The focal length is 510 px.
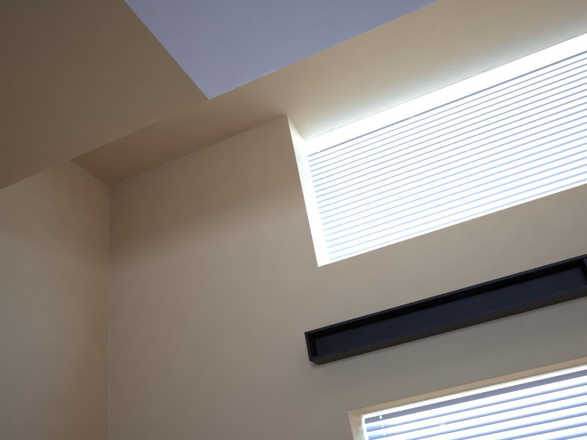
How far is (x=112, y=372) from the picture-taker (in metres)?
4.52

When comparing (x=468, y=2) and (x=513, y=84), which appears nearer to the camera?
(x=468, y=2)

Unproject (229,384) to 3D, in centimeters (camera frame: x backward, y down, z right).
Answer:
(-406, 120, -51)

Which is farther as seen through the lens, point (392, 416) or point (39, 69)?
point (392, 416)

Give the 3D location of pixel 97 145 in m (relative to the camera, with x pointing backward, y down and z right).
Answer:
(-3.15, -0.54, -1.22)

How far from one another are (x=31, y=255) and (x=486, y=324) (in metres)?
3.54

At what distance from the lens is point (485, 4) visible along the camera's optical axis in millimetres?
4110

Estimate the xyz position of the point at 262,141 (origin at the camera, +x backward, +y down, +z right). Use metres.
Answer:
(-4.88, -0.89, -0.30)

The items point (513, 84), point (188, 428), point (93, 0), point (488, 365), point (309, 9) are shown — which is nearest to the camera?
point (93, 0)

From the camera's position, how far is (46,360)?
3.93 metres

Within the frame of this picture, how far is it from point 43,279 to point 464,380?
3338 mm

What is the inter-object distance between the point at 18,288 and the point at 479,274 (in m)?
3.45

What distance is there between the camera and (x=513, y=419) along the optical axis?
11.6 ft

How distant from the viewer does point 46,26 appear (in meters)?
2.37

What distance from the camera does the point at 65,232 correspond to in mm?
4579

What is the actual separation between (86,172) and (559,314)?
4408mm

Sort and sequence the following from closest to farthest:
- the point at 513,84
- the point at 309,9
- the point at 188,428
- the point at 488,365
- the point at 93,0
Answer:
the point at 93,0 < the point at 309,9 < the point at 488,365 < the point at 188,428 < the point at 513,84

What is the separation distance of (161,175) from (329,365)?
2.67m

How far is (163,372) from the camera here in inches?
170

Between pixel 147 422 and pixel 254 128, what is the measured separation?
2.84m

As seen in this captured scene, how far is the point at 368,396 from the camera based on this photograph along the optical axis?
3618mm

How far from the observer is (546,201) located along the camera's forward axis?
145 inches

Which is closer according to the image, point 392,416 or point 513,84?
point 392,416
